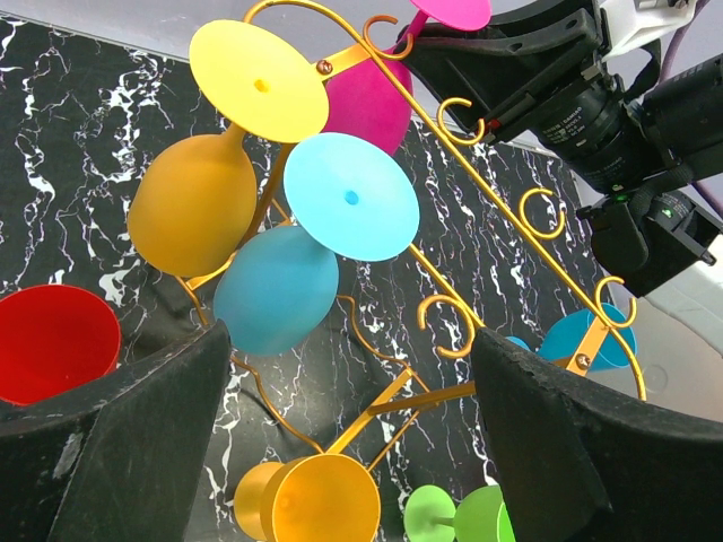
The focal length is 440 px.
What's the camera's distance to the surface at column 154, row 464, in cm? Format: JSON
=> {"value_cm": 9.3}
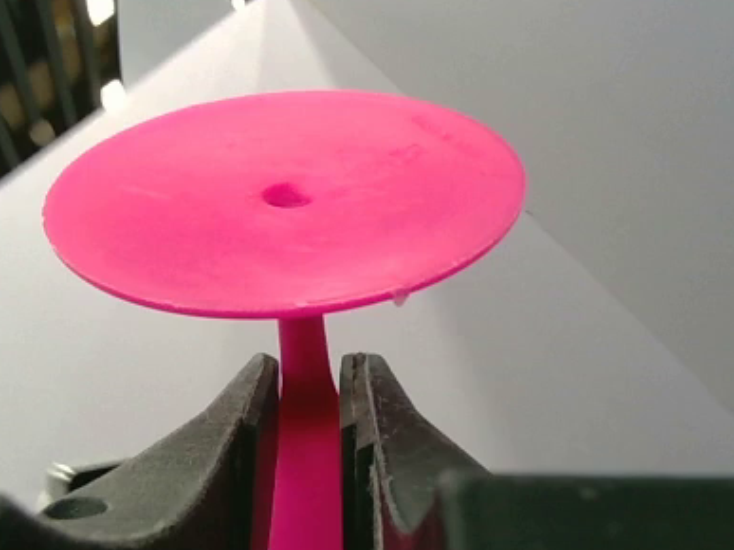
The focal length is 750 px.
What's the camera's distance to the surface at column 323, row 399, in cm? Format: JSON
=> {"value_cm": 12.4}
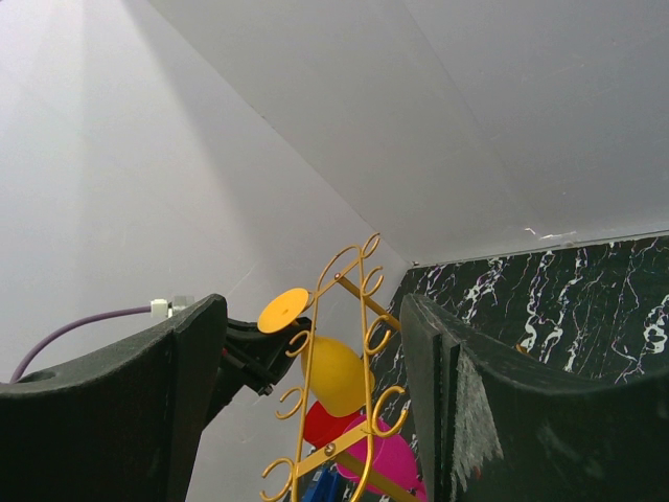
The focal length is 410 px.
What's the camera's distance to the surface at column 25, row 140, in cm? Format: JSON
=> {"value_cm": 67.6}
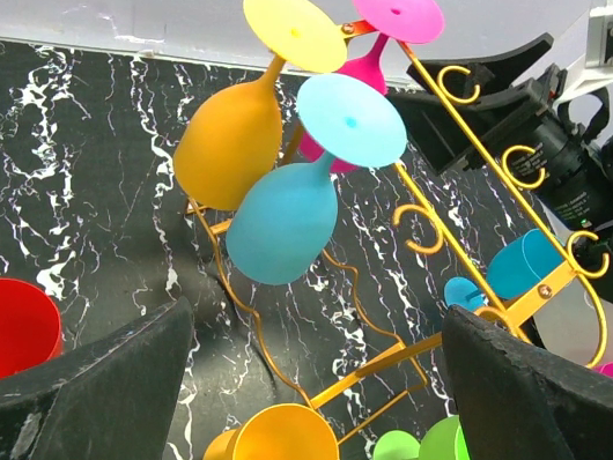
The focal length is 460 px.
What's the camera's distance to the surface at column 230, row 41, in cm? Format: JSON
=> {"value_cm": 73.2}
